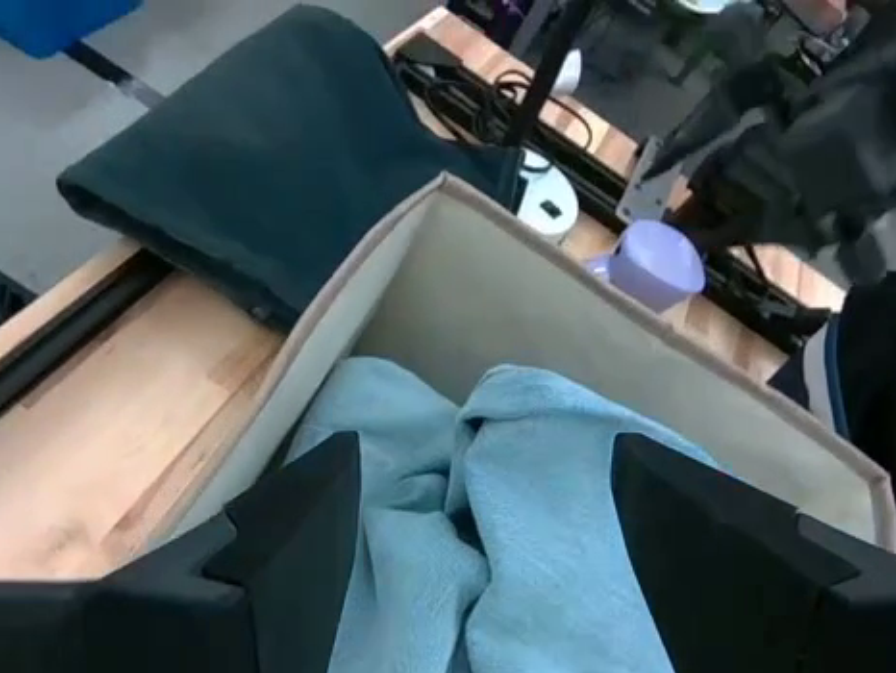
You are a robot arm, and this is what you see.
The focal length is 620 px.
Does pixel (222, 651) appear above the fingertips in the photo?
no
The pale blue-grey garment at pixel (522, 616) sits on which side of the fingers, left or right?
right
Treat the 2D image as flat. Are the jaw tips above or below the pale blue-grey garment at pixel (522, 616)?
above
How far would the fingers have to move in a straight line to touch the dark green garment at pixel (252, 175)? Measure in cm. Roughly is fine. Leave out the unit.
41
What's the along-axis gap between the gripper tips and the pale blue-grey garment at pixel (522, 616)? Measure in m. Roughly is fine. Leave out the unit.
0.07
